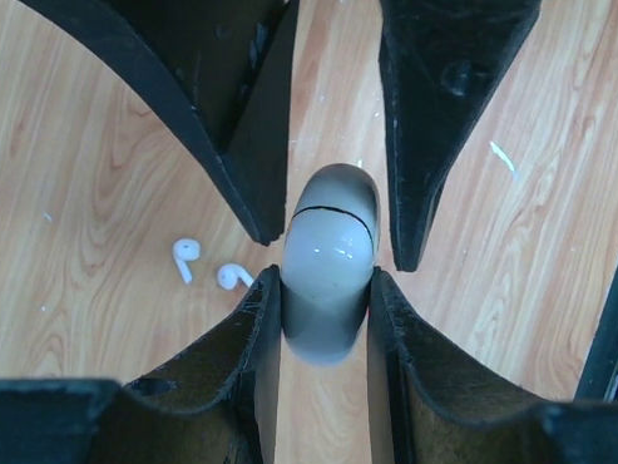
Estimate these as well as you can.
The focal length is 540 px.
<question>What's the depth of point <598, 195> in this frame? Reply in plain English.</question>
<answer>39.6 cm or so.</answer>
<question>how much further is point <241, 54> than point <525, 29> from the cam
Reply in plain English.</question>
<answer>That's about 5.9 cm.</answer>
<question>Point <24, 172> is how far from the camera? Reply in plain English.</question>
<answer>I'd say 37.7 cm.</answer>
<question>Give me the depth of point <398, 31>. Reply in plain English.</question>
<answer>Approximately 7.6 cm.</answer>
